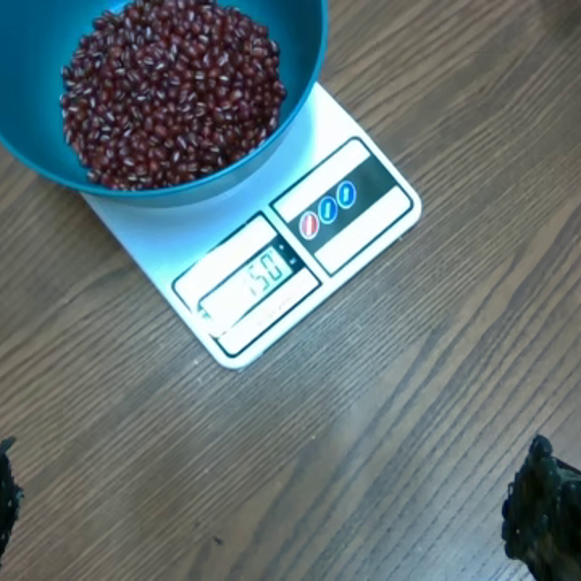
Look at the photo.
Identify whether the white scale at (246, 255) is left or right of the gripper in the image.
left
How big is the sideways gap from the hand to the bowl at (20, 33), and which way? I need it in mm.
128 mm left
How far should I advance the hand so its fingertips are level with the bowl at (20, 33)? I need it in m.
0.226 m
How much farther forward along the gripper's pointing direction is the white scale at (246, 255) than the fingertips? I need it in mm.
207 mm
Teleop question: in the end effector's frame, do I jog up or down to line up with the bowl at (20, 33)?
up
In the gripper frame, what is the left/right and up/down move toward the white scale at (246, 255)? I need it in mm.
14 mm left and 41 mm down
